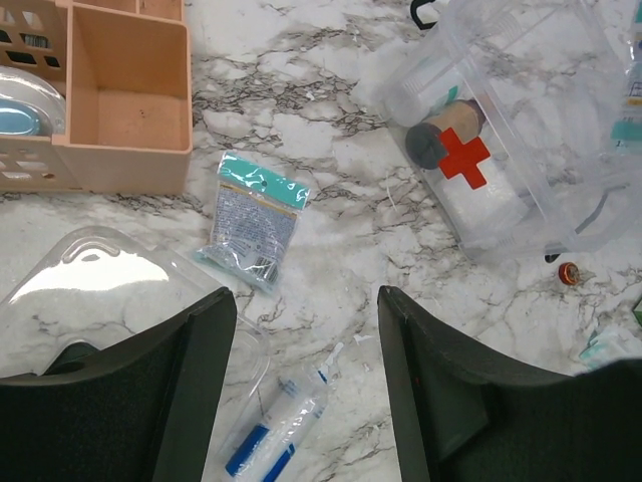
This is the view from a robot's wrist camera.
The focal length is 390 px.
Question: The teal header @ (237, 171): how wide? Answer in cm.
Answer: Approximately 2.0 cm.

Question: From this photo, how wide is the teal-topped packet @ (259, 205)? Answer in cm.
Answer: Approximately 6.5 cm.

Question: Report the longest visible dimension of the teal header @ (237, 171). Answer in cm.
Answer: Approximately 7.7 cm.

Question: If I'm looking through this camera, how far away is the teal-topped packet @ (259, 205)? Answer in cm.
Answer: Approximately 31.1 cm.

